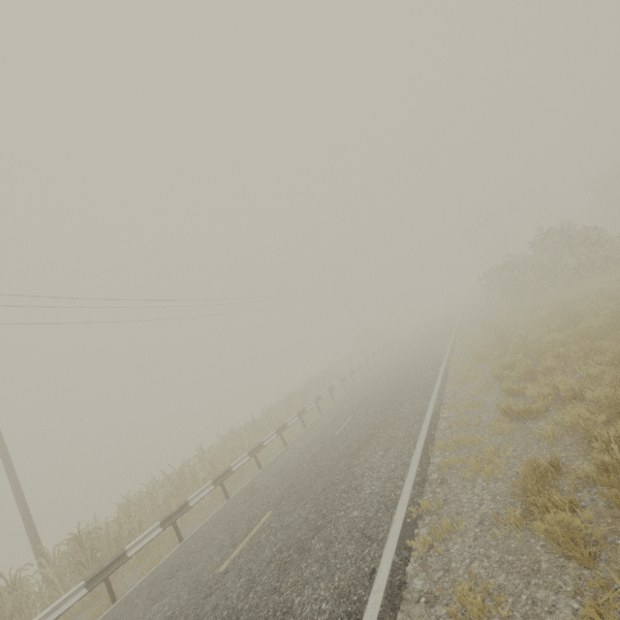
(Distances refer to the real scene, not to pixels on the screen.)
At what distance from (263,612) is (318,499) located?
2665mm

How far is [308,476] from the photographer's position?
8.51 meters

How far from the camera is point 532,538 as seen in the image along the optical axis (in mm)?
3619

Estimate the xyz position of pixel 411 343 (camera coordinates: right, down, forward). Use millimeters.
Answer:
(9164, 3025, 28062)

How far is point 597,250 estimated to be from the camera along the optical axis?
14562 mm

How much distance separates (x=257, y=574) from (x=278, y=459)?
23.7 feet

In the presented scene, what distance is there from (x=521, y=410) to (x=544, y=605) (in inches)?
153

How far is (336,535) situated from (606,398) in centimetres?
521

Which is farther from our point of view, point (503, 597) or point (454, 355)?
point (454, 355)

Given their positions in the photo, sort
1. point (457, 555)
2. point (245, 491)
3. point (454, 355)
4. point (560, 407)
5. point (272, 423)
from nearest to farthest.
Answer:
point (457, 555), point (560, 407), point (245, 491), point (454, 355), point (272, 423)

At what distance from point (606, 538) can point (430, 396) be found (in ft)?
23.4

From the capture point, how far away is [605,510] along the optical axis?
3.49 metres

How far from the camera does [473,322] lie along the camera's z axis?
22625mm

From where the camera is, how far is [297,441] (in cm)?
1367

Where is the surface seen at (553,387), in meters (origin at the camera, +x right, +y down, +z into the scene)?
(5.06, 1.60, 6.44)

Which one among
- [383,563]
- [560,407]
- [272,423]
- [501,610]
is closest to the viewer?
[501,610]

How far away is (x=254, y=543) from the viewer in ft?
20.7

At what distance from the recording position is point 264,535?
21.2ft

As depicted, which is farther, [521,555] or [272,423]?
[272,423]

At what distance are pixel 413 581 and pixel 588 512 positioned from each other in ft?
7.06

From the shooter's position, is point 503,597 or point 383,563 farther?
point 383,563

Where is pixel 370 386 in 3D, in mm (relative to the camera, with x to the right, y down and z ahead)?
(3391, 4258, 17359)

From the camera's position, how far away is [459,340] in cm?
1792
